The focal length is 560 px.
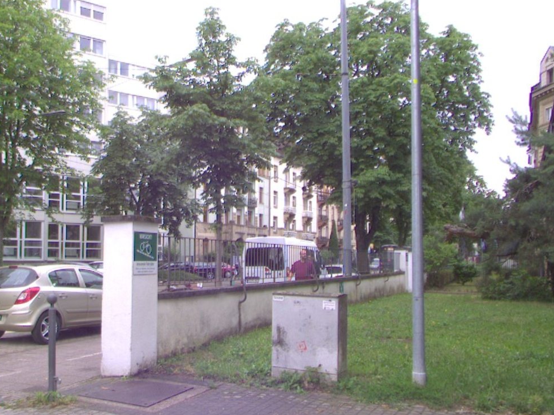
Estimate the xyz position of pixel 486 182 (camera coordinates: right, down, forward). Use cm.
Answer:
(2740, -298, 7847)

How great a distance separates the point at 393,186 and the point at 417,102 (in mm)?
23281

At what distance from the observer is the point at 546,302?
18.1 meters

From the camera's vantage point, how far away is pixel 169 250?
756cm

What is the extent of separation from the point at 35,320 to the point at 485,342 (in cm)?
770

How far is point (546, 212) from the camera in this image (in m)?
17.7

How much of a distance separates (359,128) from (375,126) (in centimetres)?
472

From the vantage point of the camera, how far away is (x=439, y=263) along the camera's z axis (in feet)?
84.4

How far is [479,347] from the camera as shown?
8.65 meters

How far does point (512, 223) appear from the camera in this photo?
17566 mm

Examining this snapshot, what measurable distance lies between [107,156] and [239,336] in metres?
31.9

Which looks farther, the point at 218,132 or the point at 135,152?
the point at 135,152

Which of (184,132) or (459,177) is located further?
(459,177)

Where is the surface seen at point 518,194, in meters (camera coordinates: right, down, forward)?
(7.34, -0.33, 18.35)

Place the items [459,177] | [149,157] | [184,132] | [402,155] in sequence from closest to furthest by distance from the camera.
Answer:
[184,132] < [402,155] < [459,177] < [149,157]

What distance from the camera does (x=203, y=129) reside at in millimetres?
16049

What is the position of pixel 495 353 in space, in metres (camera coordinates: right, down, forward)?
(2.97, 1.95, 8.03)

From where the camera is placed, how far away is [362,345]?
28.0 feet

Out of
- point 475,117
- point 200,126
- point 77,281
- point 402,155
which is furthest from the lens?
point 475,117

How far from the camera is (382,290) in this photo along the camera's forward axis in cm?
1939

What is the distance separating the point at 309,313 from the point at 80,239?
45.1 m

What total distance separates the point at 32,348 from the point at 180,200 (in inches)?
1335

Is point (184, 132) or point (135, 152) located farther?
point (135, 152)
